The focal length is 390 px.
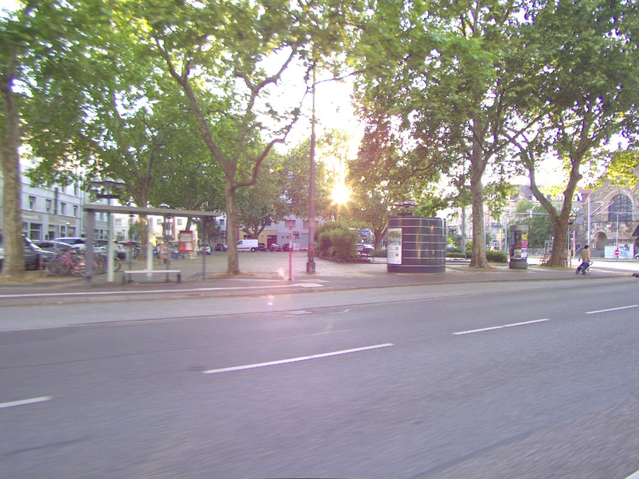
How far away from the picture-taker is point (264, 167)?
144ft

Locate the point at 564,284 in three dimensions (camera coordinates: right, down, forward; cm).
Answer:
(1028, 180, 1689)

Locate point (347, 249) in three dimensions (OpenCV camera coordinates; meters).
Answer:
(2.05, 0.73, 29.11)

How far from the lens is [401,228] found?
63.5 ft

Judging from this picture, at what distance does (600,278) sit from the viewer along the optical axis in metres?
19.6

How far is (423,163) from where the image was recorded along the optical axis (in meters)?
31.5

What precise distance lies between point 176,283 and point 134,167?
19824 millimetres

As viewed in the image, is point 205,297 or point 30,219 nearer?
point 205,297

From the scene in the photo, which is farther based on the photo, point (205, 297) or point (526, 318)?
point (205, 297)

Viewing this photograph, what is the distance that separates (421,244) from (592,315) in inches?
425

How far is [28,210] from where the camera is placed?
45.9m

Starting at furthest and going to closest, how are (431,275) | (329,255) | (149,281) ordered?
(329,255) → (431,275) → (149,281)

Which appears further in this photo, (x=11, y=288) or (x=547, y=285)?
(x=547, y=285)

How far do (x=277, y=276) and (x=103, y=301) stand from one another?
7.42m

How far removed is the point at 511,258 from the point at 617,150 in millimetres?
11421

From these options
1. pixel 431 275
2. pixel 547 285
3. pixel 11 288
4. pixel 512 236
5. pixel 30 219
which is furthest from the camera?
pixel 30 219

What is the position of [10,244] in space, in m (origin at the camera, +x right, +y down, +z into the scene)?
(-10.74, 0.18, 13.33)

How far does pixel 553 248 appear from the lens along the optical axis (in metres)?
28.6

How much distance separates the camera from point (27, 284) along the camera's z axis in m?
11.7

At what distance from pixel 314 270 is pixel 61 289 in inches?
433

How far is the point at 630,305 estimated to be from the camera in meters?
10.3

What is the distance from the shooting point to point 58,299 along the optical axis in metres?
9.88

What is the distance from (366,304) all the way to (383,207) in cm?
5267
